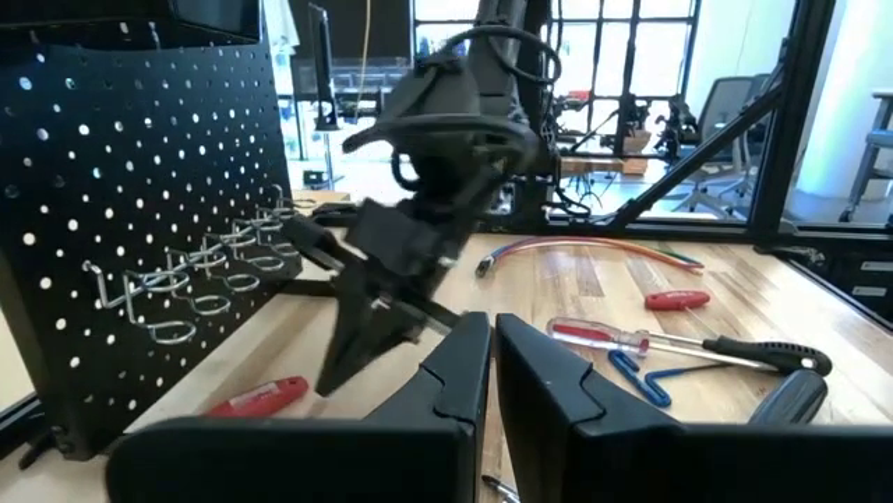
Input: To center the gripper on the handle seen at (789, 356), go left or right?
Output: right
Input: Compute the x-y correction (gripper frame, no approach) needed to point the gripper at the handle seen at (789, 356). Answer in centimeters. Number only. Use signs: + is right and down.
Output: 29.2, 16.4
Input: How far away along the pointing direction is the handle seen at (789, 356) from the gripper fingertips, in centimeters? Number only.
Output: 25.1
